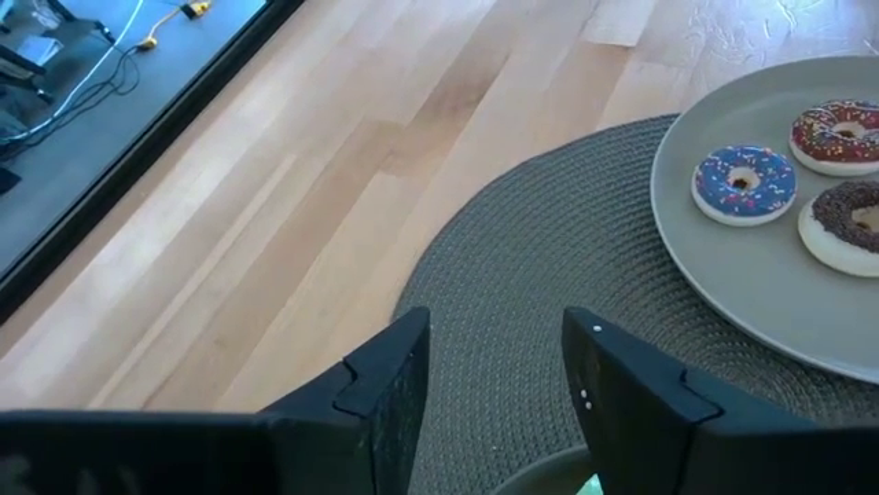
Prompt: Is the tool tip closer to the dark grey round plate at (x=556, y=475) or the donut at (x=743, y=187)?
A) the dark grey round plate B) the donut
Response: A

